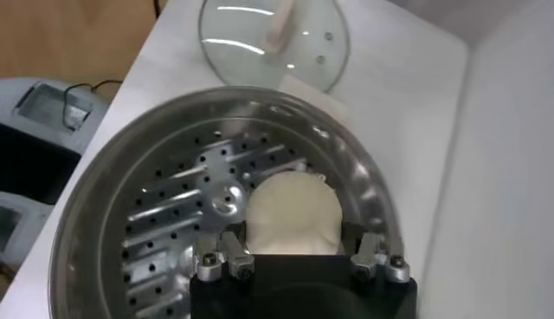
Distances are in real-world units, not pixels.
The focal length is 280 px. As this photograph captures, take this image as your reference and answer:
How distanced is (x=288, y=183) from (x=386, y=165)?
1.184 ft

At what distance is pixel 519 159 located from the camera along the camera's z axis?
16.58 inches

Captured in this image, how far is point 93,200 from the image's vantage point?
24.8 cm

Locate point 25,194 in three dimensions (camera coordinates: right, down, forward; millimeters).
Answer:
(-734, 97, 810)

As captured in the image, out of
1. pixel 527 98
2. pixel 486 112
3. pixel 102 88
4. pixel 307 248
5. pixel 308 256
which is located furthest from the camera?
pixel 102 88

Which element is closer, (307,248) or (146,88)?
(307,248)

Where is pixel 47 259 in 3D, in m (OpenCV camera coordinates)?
(-0.331, 0.140, 0.399)

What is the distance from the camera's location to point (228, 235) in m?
0.183

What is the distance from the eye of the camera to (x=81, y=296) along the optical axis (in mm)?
232

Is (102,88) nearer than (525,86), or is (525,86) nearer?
(525,86)

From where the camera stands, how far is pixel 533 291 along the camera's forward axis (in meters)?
0.338

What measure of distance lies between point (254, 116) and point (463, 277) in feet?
1.311

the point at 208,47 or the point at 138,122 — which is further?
the point at 208,47

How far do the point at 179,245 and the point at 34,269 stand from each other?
266 millimetres

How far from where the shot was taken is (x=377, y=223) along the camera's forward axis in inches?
10.74

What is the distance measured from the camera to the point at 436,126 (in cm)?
56.5

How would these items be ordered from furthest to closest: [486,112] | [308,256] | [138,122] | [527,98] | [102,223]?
[486,112], [527,98], [102,223], [138,122], [308,256]

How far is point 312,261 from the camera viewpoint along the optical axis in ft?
0.519

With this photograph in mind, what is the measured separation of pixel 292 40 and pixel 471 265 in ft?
1.564

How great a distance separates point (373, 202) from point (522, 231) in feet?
0.858

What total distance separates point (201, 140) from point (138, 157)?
0.067 m

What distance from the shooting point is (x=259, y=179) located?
0.324 m

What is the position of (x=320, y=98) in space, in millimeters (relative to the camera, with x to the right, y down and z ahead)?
(44, -67, 306)
